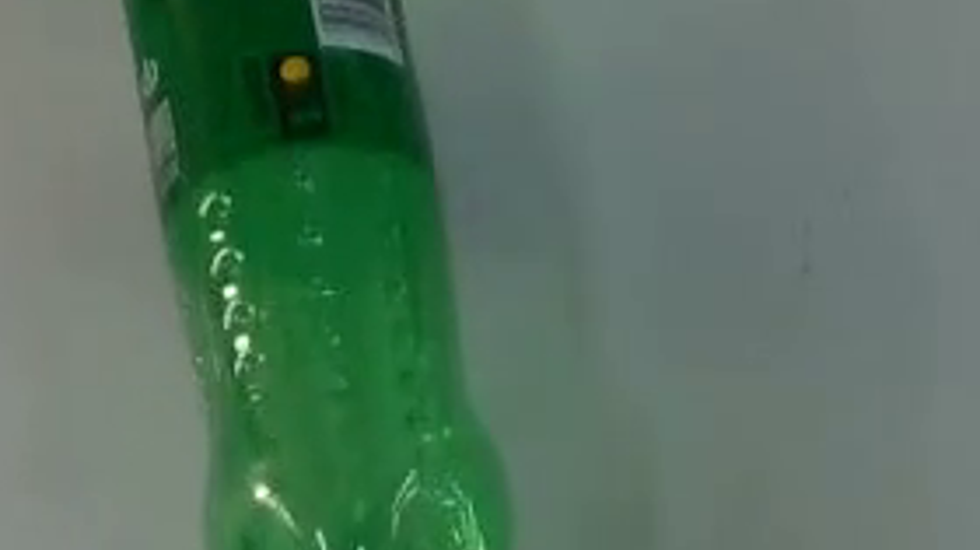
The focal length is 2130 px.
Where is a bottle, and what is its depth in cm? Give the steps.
Position in the image: (355, 502)
Edge pixels: (160, 194), (423, 136)
Apparent size = √((423 − 160)² + (194 − 136)²) = 269 px
Real size ≈ 5.7 cm
Depth = focal length × real size / apparent size = 2130 × 5.7 / 269 = 45.1 cm
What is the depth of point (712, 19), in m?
0.525
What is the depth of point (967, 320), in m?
0.492
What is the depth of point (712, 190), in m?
0.505
